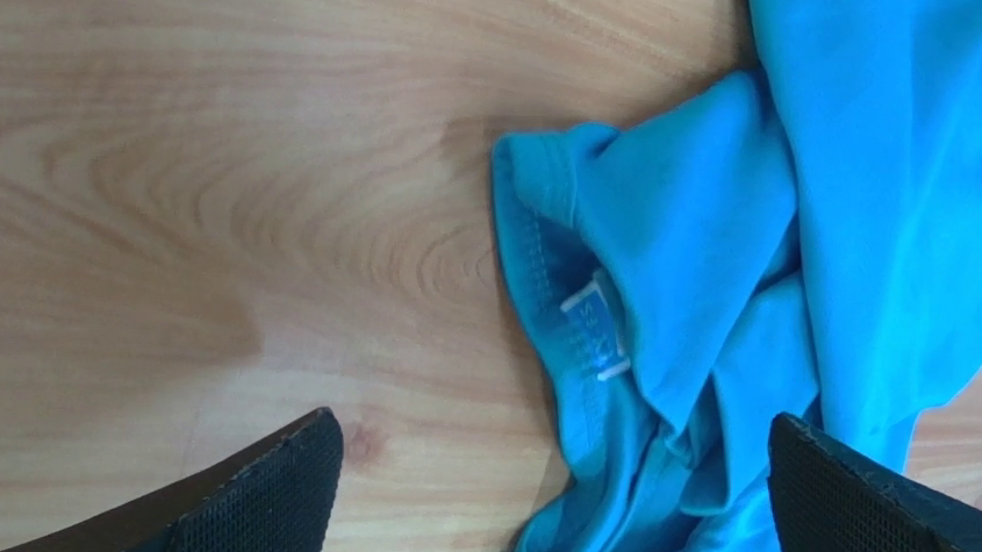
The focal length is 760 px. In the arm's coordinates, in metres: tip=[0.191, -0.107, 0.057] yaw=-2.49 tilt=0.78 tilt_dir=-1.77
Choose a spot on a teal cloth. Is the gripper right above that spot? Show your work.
Teal cloth: pixel (785, 250)
Spot straight below the gripper: (423, 336)
Error right in the image ≈ 0.114 m
Error up in the image ≈ 0.007 m
Image right, in the arm's axes = (cos(yaw), sin(yaw)) = (cos(-2.49), sin(-2.49)) = (-0.795, -0.606)
Image up, in the arm's axes = (-sin(yaw), cos(yaw)) = (0.606, -0.795)
Move = error right · image right + error up · image up = 0.114 · (-0.795, -0.606) + 0.007 · (0.606, -0.795) = (-0.086, -0.075) m
Target = tip + move = (0.191, -0.107) + (-0.086, -0.075) = (0.105, -0.182) m
Distance to move = √((-0.086)² + (-0.075)²) = 0.114 m
Lined up (within 0.02 m)? 0.114 ≥ 0.02, so no
